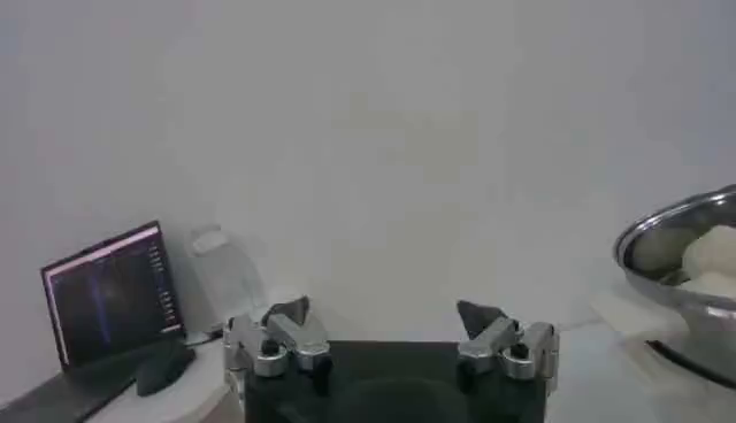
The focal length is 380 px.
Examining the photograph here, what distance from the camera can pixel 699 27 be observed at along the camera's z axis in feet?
1.81

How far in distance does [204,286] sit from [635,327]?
2.607ft

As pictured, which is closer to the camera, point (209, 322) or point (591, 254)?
point (591, 254)

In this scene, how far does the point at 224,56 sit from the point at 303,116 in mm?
204

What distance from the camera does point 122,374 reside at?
68.3cm

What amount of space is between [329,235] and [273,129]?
0.24m

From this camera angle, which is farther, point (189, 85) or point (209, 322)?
point (209, 322)

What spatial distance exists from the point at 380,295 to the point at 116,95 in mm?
714

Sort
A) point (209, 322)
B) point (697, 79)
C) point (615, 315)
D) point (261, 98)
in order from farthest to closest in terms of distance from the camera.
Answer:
point (209, 322)
point (261, 98)
point (697, 79)
point (615, 315)

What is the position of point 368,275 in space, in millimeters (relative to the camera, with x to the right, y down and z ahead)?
(6, 126, 756)

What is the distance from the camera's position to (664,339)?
29.8 cm

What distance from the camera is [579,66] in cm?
60.3

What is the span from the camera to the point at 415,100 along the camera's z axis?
2.236 feet

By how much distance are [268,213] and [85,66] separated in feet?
1.74

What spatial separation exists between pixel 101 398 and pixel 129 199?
16.87 inches

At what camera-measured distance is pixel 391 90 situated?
2.261ft

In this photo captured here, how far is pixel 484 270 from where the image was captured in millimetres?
703

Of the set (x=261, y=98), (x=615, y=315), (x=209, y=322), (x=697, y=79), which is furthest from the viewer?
(x=209, y=322)

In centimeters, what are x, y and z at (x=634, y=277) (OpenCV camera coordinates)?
(23.2, 5.7, 32.5)

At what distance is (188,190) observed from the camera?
0.82 meters

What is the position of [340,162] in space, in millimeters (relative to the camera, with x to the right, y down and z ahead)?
(-47, -95, 733)

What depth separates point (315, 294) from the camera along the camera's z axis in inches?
31.05

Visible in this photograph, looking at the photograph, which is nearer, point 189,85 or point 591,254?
point 591,254
